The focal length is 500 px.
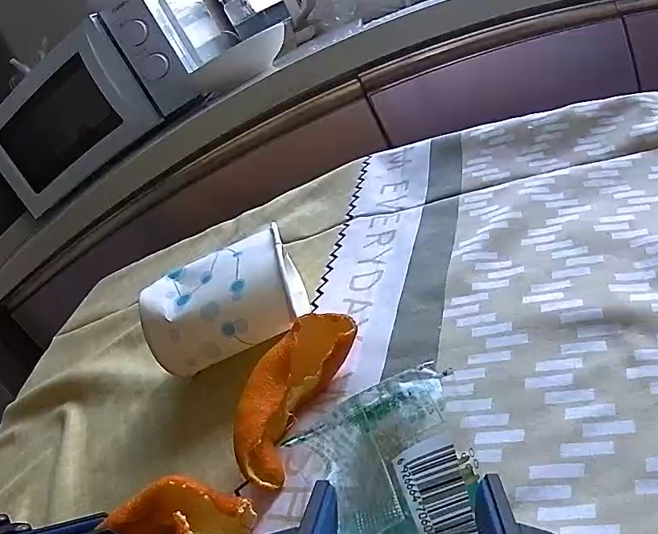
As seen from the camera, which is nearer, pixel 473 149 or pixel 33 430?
pixel 473 149

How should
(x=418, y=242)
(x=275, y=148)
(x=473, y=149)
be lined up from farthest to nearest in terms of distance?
(x=275, y=148) → (x=473, y=149) → (x=418, y=242)

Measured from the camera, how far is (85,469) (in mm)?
247

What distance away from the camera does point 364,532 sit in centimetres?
10.3

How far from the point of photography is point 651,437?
0.365ft

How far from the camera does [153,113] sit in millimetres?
796

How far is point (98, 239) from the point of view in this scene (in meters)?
0.70

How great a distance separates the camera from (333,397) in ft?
0.63

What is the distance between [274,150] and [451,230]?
0.42 m

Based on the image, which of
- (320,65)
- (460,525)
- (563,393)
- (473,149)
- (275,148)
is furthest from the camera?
(275,148)

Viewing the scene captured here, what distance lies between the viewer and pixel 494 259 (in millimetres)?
212

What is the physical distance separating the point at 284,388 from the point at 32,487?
22.4 cm

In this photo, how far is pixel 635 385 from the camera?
0.13 m

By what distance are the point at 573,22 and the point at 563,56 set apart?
0.05 m

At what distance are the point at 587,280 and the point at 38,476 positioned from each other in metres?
0.34

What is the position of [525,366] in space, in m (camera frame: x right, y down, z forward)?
(0.067, 0.033, 0.157)

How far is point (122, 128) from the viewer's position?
2.634 feet

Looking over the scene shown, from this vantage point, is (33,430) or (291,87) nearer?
(33,430)

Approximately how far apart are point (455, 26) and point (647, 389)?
51.2 centimetres

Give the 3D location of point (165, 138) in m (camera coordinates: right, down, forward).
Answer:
(-0.218, -0.176, 0.617)

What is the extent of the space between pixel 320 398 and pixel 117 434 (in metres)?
0.14

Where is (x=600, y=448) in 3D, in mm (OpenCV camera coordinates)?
(77, 49, 118)

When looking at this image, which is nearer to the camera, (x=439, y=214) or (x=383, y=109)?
(x=439, y=214)
